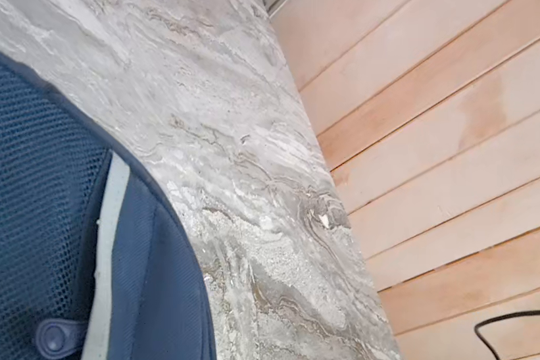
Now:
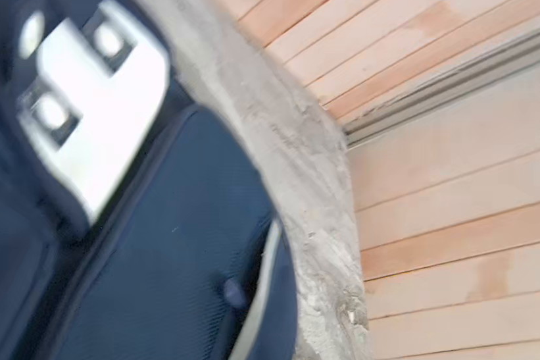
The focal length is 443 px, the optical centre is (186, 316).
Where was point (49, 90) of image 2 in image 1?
out of view
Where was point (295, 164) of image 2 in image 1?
[197, 54]
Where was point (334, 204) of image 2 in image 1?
[267, 89]
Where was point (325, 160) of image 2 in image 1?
[240, 35]
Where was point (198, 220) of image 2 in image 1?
out of view
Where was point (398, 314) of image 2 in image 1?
[381, 195]
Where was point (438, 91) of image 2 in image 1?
out of view
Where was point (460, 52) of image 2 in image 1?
out of view
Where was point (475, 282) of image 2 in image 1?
[464, 124]
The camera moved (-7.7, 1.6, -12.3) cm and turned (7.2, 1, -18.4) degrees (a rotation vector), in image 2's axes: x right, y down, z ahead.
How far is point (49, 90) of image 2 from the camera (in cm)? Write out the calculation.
In image 1: out of view, so can't triangulate
Depth ≈ 20.3 cm
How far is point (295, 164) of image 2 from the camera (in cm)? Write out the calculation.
In image 1: (197, 54)
Lens distortion: small, but non-square pixels can throw off triangulation
Depth ≈ 61.4 cm
